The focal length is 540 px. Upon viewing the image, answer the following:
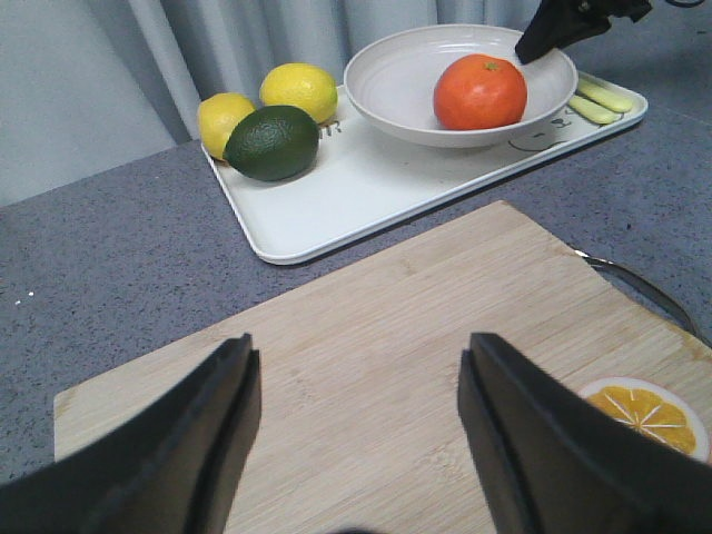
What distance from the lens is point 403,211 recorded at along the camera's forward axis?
0.421m

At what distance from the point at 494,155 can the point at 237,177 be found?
24.0cm

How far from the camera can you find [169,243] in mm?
461

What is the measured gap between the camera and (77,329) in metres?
0.395

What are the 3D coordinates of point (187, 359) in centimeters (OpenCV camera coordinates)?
(-10.4, 7.2, 33.5)

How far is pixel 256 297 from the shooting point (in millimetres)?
391

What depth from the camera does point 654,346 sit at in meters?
0.290

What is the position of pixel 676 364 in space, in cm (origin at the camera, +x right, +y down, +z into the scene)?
(16.2, 6.2, 27.9)

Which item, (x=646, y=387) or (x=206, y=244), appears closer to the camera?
(x=646, y=387)

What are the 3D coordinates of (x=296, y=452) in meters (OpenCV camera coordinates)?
(-0.031, 0.106, 0.276)

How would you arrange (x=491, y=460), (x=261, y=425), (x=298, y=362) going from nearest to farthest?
(x=491, y=460) → (x=261, y=425) → (x=298, y=362)

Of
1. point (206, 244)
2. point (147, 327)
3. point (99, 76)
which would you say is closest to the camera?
point (147, 327)

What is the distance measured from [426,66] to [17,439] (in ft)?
1.478

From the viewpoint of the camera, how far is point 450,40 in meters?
0.547

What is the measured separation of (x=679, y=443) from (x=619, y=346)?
0.061m

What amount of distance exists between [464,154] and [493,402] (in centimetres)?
40.9

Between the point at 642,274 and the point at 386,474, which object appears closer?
the point at 386,474

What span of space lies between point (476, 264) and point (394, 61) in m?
0.262

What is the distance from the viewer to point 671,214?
38.6cm

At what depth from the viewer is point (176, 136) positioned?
61.0cm

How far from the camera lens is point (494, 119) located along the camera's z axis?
0.429 meters

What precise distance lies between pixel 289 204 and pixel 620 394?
29.8cm

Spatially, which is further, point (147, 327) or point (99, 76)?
point (99, 76)
